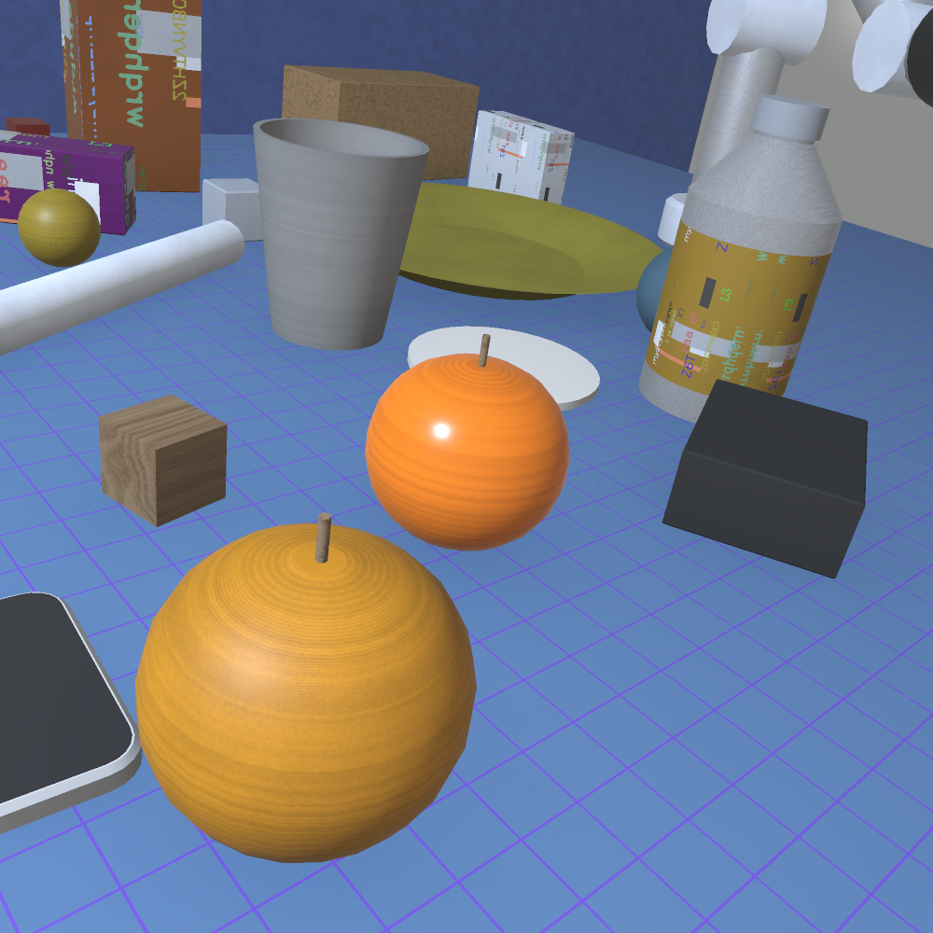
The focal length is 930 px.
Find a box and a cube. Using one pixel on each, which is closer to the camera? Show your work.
Box: pixel (772, 478), depth ≈ 32.3 cm
Cube: pixel (162, 458), depth ≈ 28.7 cm
Comparison: 28.7 < 32.3
Closer to the camera: cube
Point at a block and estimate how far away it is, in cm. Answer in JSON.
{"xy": [233, 205], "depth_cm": 56.1}
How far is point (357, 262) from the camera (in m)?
0.422
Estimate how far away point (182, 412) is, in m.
0.307
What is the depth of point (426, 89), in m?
0.768
